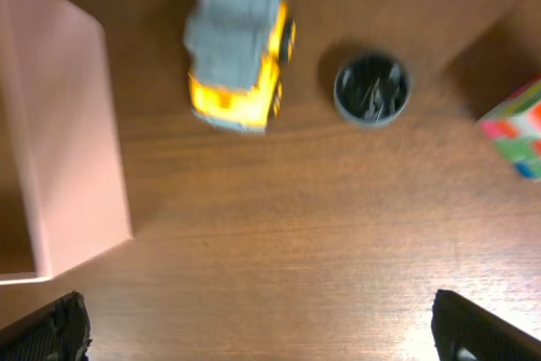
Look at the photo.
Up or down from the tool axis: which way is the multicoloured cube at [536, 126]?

Up.

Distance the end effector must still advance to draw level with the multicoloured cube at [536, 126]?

About 0.121 metres.

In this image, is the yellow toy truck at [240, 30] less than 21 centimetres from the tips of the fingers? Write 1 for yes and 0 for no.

1

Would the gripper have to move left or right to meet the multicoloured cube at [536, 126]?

Right.

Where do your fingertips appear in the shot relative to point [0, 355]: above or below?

Above.

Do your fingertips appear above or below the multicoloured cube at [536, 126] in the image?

Below.

